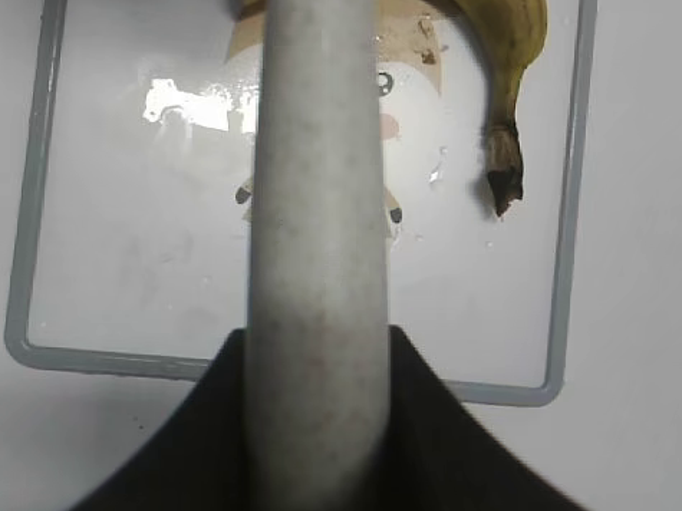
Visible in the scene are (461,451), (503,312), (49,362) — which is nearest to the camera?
(461,451)

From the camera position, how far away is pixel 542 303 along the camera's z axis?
0.983 feet

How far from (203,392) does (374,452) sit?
0.024 meters

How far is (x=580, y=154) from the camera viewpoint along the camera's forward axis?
0.301 m

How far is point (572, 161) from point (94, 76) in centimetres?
19.8

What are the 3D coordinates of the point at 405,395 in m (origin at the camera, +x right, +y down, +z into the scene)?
(0.009, 0.019, 0.094)

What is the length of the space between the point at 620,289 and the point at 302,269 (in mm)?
257

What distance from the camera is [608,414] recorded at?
1.018 feet

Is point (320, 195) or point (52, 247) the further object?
point (52, 247)

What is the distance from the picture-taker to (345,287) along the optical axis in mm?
86

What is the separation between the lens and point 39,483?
0.274 meters

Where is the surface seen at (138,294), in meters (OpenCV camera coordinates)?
(-0.079, 0.015, 0.274)

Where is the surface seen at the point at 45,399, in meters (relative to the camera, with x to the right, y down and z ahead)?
(-0.115, 0.056, 0.274)

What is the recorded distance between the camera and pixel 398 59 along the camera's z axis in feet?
0.944

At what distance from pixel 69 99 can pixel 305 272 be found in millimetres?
219

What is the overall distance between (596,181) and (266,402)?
0.254 m

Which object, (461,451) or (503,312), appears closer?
(461,451)

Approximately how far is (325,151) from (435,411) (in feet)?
0.118

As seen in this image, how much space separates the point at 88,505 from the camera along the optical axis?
0.235ft

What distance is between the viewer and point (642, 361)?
1.023ft

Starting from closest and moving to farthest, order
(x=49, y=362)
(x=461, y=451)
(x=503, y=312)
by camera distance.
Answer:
(x=461, y=451) < (x=49, y=362) < (x=503, y=312)

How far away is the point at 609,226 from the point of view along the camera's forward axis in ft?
1.010

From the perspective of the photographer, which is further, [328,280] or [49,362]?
[49,362]
